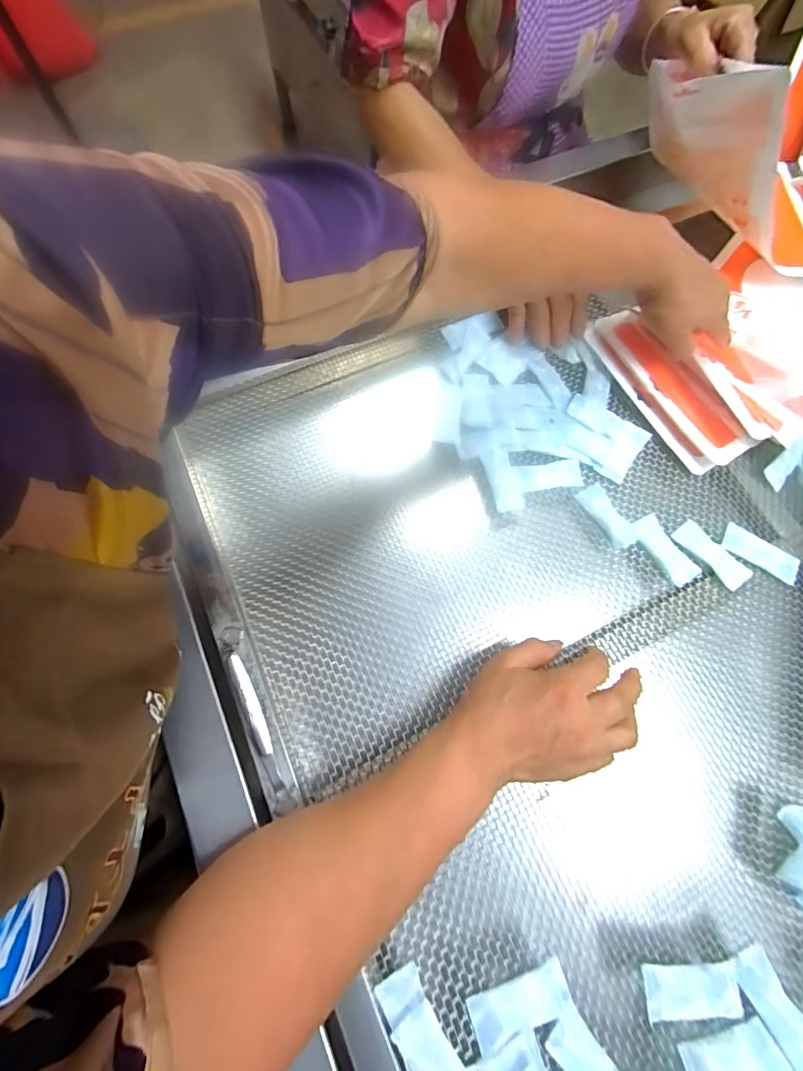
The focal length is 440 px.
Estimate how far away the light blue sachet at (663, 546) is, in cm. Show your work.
Endpoints: (637, 520), (692, 583)
Actual span ≈ 7.9 cm
Span in the image = √((692 - 637)² + (583 - 520)²) = 84 px
Depth = focal length · actual span / span in the image = 440 · 7.9 / 84 = 41.4 cm
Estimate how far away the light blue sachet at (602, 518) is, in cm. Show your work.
Endpoints: (584, 487), (632, 546)
Actual span ≈ 7.5 cm
Span in the image = √((632 - 584)² + (546 - 487)²) = 76 px
Depth = focal length · actual span / span in the image = 440 · 7.5 / 76 = 43.4 cm
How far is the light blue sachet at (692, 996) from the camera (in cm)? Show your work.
Endpoints: (645, 994), (739, 989)
Actual span ≈ 6.5 cm
Span in the image = √((739 - 645)² + (994 - 989)²) = 94 px
Depth = focal length · actual span / span in the image = 440 · 6.5 / 94 = 30.4 cm
